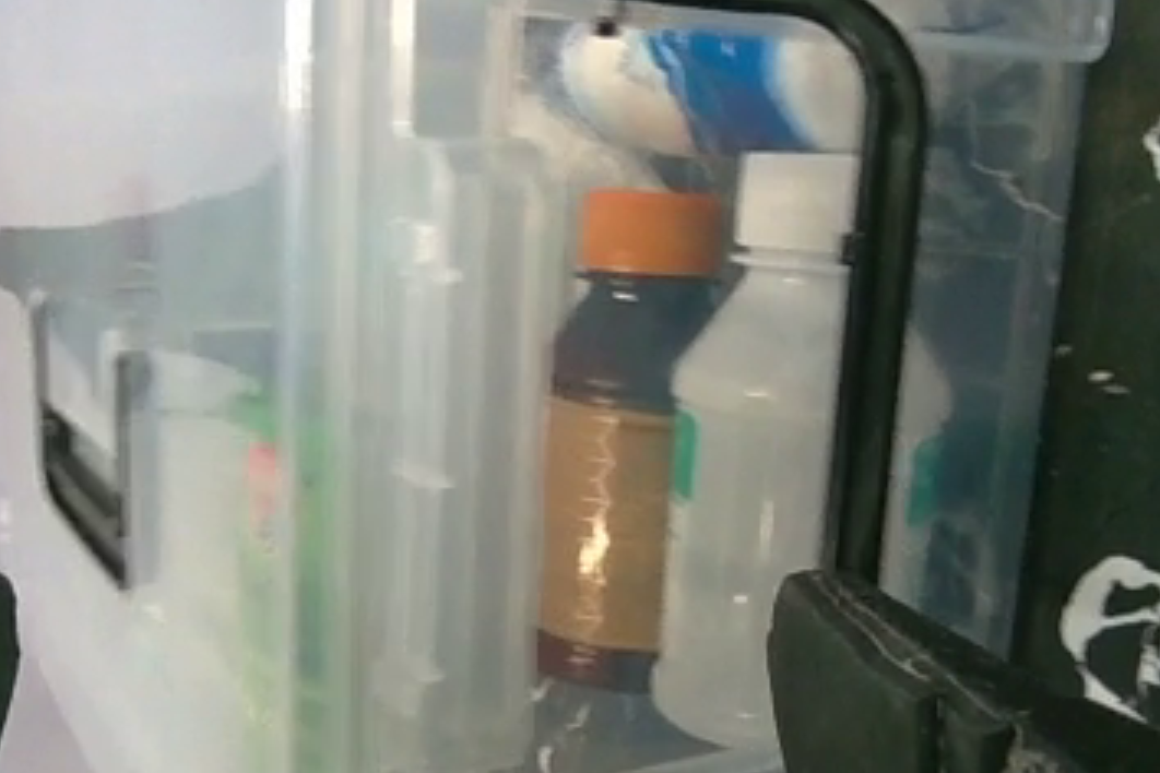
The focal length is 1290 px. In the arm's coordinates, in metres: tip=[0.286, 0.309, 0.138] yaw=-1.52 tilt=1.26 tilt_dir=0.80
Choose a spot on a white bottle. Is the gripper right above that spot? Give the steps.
White bottle: pixel (755, 388)
Spot straight below the gripper: (391, 592)
Offset right in the image: about -0.001 m
Offset up in the image: about 0.023 m
Image right, in the arm's axes = (cos(yaw), sin(yaw)) = (cos(-1.52), sin(-1.52)) = (0.051, -0.999)
Image up, in the arm's axes = (-sin(yaw), cos(yaw)) = (0.999, 0.051)
Move = offset right * image right + offset up * image up = -0.001 * (0.051, -0.999) + 0.023 * (0.999, 0.051) = (0.023, 0.002) m
New position = tip + move = (0.286, 0.309) + (0.023, 0.002) = (0.309, 0.311) m
Distance to move = sqrt(0.023^2 + 0.002^2) = 0.023 m
Lined up (within 0.02 m)? 0.023 >= 0.02, so no
